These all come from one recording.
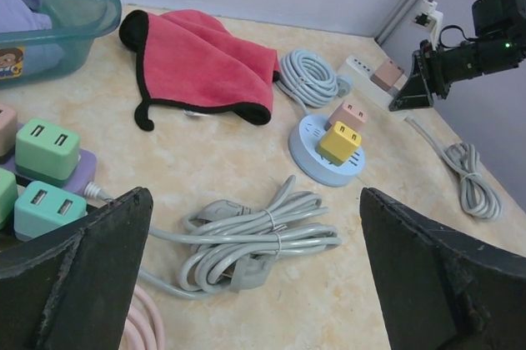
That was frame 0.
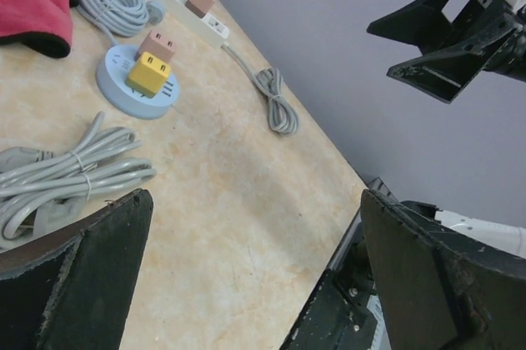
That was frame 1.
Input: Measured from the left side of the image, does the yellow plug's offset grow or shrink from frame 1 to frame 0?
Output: Grow.
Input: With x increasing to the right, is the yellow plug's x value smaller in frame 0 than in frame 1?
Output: No.
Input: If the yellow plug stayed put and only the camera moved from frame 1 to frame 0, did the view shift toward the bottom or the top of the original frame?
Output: The top.
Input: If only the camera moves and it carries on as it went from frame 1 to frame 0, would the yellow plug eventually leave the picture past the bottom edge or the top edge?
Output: The bottom edge.
